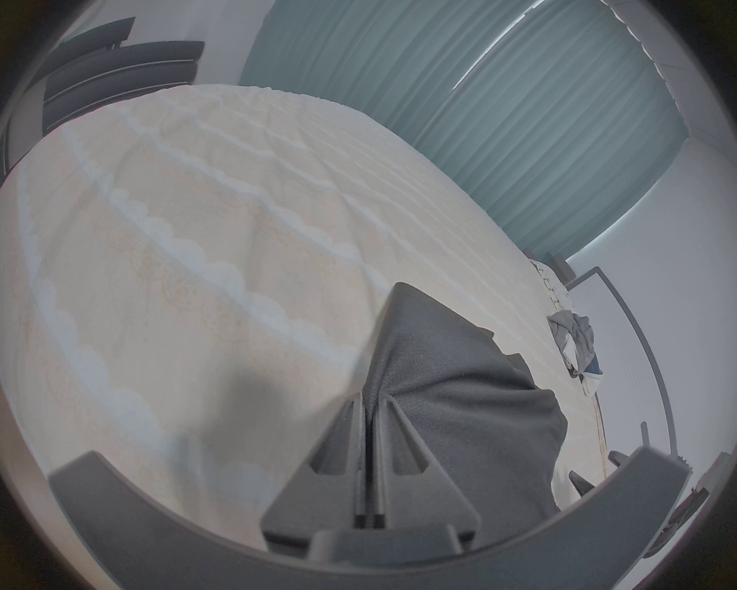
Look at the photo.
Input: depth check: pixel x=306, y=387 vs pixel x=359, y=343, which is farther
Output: Pixel x=359, y=343.
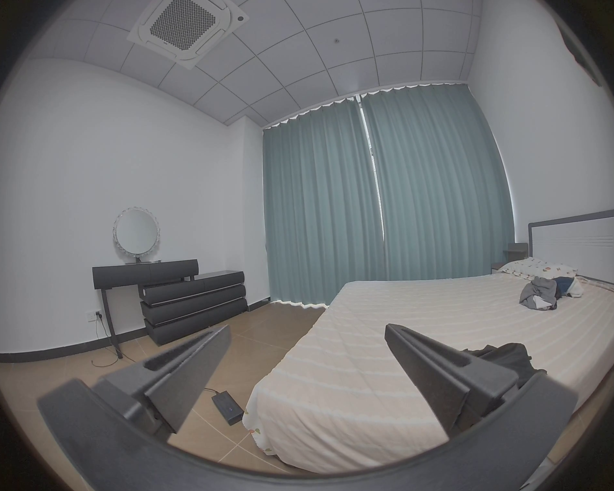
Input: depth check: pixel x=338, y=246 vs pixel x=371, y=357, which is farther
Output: Pixel x=338, y=246.
